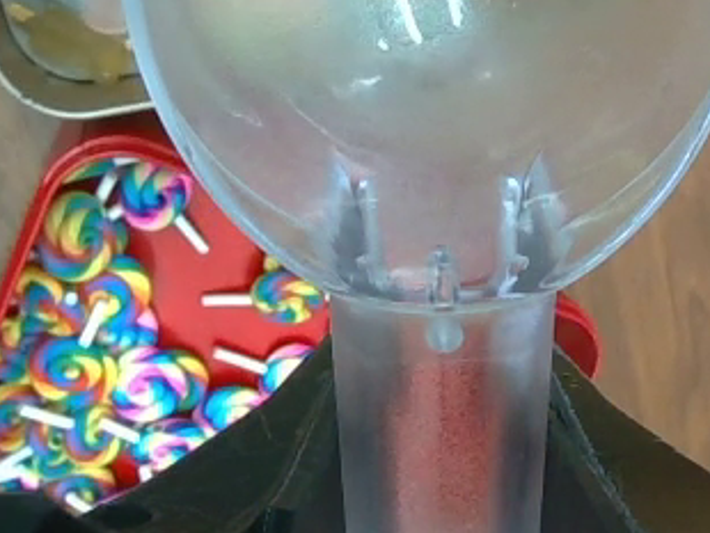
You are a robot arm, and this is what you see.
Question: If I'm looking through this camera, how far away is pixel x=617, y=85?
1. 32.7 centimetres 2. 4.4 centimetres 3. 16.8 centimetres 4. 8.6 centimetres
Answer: 4

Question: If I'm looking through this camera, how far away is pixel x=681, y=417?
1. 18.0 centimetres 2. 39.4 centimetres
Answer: 2

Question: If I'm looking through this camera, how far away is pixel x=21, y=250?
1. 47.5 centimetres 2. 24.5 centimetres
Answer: 2

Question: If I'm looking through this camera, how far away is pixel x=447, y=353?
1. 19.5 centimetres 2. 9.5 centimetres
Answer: 2

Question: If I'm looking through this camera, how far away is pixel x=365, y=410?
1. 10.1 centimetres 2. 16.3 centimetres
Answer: 1

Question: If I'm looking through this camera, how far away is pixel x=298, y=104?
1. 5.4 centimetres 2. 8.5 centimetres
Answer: 2

